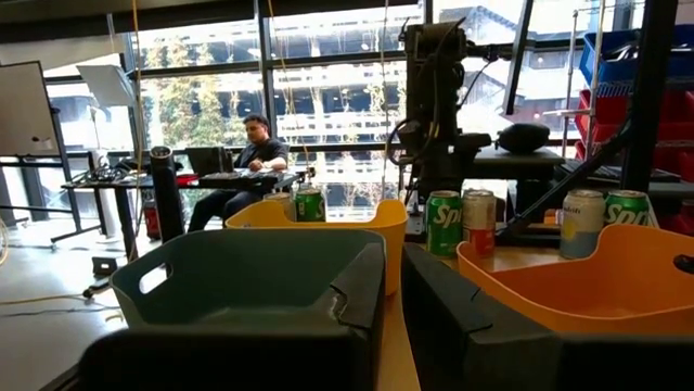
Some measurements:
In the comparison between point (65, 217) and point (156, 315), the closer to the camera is point (156, 315).
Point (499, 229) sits 748 mm from the camera.
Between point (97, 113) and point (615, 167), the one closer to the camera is point (615, 167).
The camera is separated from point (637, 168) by 665 mm.
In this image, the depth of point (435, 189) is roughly 720 mm.
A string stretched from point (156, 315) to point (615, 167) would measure 1037 mm.
